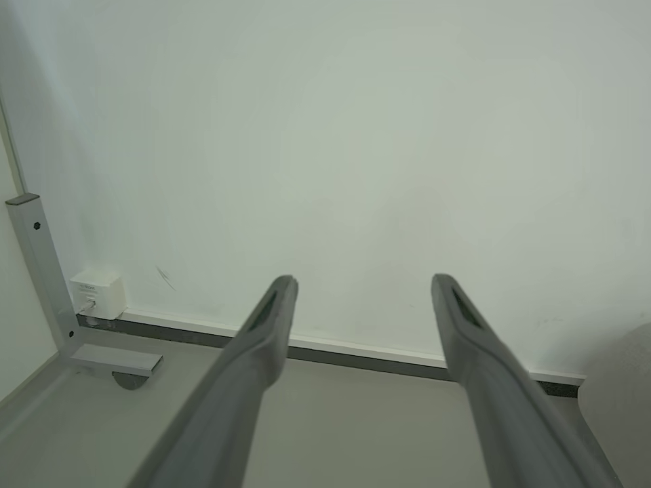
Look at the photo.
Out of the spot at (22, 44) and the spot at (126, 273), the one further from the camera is the spot at (126, 273).
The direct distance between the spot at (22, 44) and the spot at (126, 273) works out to 45 cm.
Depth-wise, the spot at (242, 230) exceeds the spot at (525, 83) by 17 cm.
